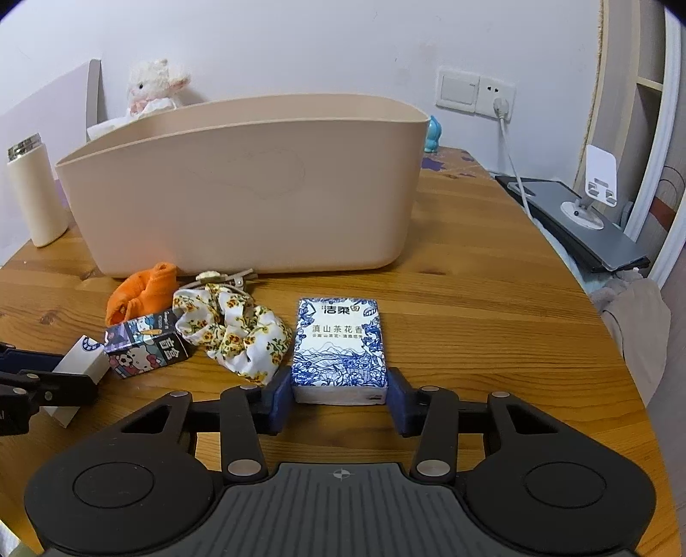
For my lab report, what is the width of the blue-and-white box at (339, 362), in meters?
It's about 0.041 m across.
